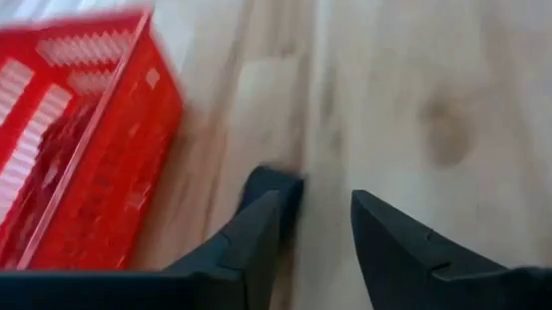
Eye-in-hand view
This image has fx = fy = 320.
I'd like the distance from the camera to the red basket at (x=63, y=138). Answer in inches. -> I'd estimate 8.2 in.
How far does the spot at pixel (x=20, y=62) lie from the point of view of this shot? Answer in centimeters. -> Somewhere near 19.4 cm.
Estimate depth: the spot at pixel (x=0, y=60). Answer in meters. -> Approximately 0.188 m.
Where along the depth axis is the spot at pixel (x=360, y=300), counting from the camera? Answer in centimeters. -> 12.3 cm.
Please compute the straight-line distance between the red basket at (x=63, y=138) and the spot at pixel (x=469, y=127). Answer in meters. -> Looks like 0.231 m.
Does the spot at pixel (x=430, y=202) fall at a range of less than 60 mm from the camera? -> No
